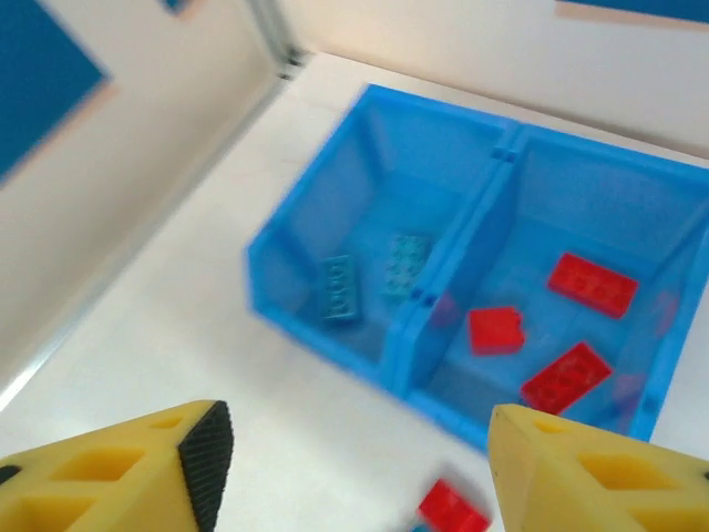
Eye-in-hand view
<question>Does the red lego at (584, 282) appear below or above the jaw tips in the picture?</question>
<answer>Above.</answer>
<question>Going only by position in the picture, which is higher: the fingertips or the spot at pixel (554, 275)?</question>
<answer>The spot at pixel (554, 275).</answer>
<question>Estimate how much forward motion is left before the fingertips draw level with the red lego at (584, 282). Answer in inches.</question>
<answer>Roughly 10.3 in.</answer>
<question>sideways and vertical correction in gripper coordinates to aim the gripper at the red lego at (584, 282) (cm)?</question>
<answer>Right: 19.7 cm; down: 10.8 cm.</answer>
